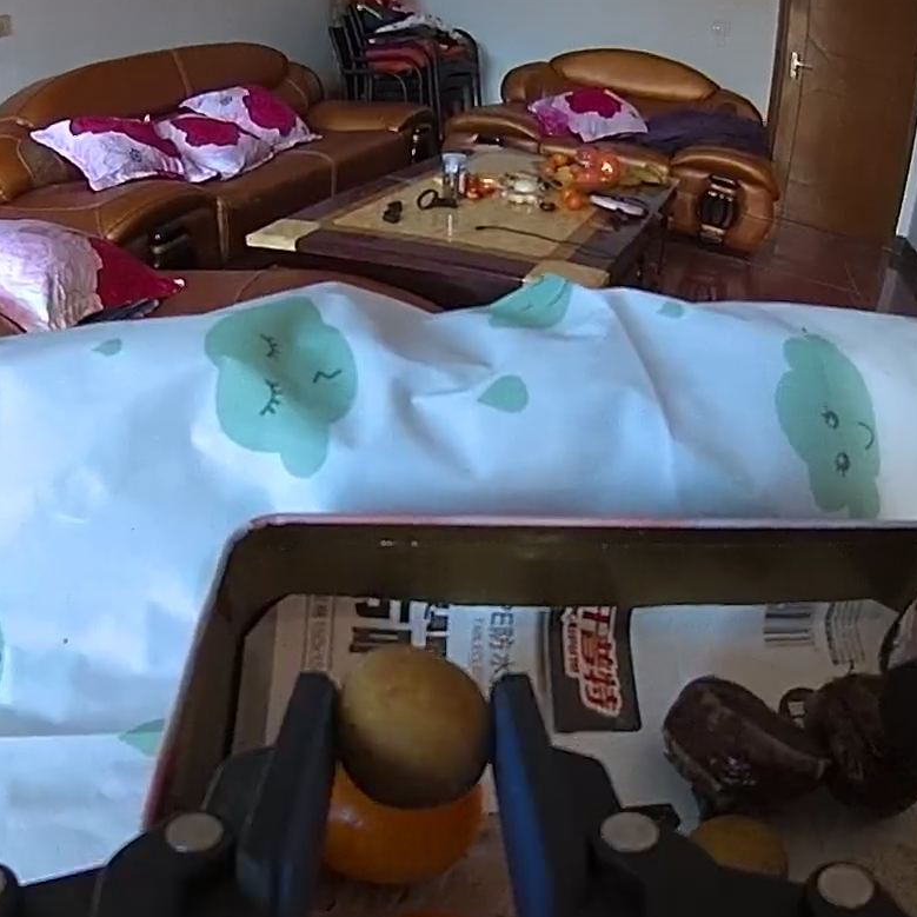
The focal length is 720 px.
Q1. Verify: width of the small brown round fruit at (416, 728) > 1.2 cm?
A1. Yes

